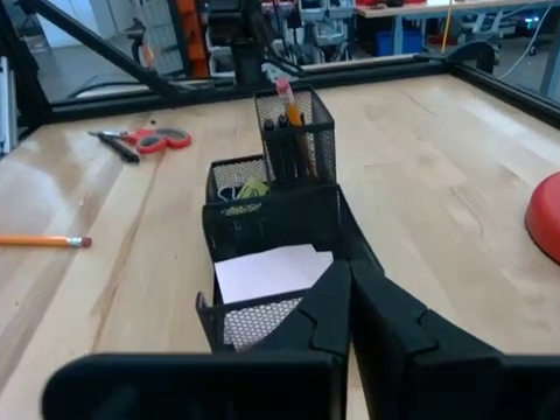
1. I'm checking: pixel (119, 197) further than 93 cm from the camera?
No.
2. Locate the organizer and estimate the distance from the camera (cm).
(273, 225), 28.7 cm
